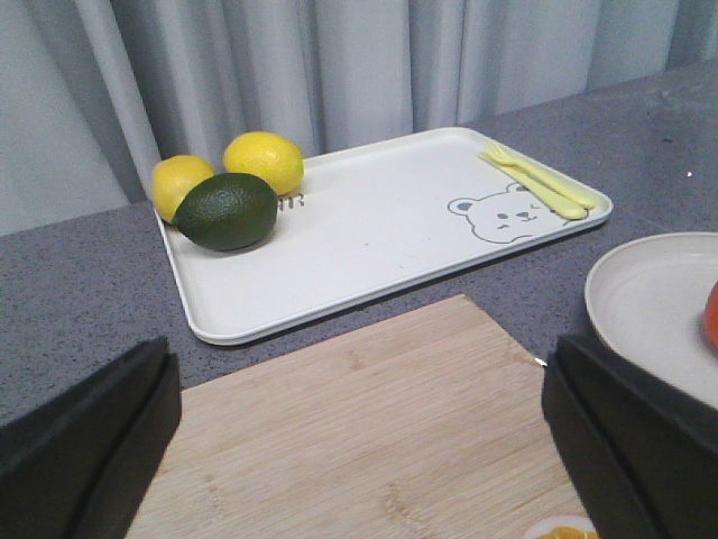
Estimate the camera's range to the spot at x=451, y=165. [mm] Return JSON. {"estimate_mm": 608}
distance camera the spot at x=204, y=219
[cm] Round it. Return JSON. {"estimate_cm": 45}
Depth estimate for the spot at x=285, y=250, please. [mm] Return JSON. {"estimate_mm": 477}
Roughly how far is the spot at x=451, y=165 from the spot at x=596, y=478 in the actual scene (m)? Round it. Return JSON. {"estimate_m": 0.54}
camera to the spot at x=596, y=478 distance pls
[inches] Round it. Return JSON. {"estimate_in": 3}
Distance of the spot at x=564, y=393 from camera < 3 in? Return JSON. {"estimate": false}
